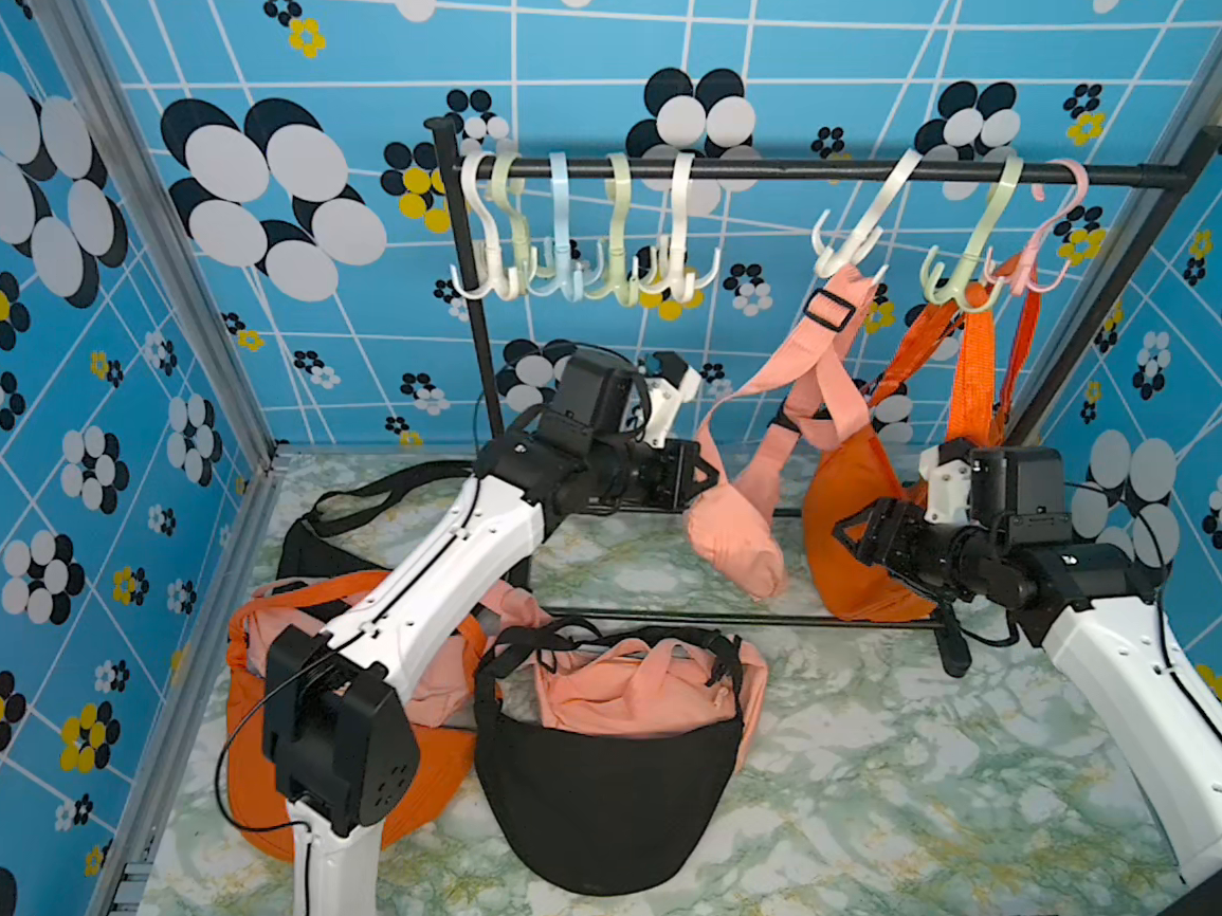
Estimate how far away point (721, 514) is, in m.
0.815
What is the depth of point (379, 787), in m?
0.515
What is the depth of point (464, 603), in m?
0.557
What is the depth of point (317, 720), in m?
0.537
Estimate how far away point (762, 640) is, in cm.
101.3
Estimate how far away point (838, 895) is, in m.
0.821
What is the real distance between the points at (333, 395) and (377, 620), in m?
0.767
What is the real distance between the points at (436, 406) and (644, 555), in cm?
40.7
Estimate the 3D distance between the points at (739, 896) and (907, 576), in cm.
38.4
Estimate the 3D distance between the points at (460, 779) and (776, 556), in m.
0.433
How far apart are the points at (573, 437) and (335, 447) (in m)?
0.750
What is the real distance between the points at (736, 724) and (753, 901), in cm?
18.1
